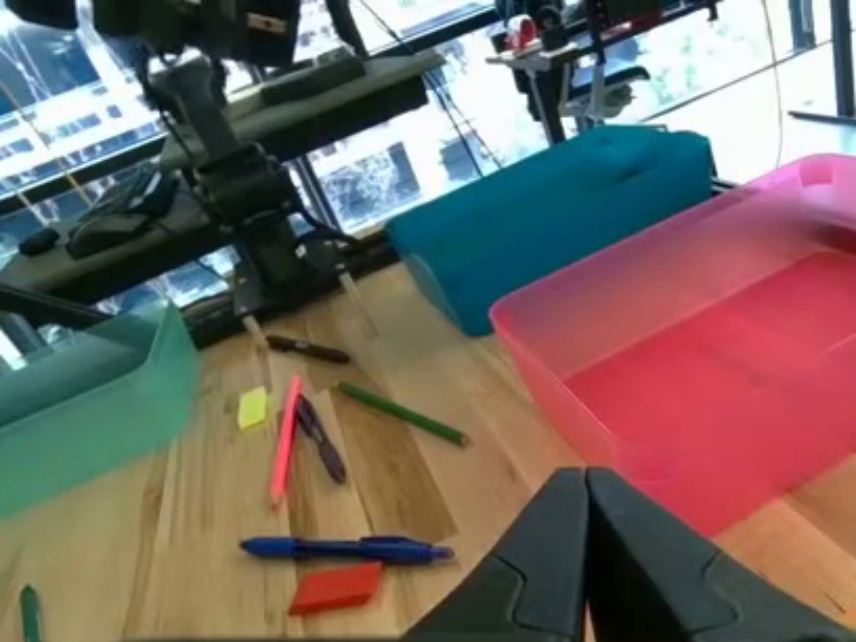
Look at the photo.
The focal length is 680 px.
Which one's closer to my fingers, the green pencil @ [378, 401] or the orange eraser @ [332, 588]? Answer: the orange eraser
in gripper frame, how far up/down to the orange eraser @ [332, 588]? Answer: down by 0.163 m
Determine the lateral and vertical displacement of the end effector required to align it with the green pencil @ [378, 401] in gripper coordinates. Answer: left by 0.117 m and down by 0.130 m
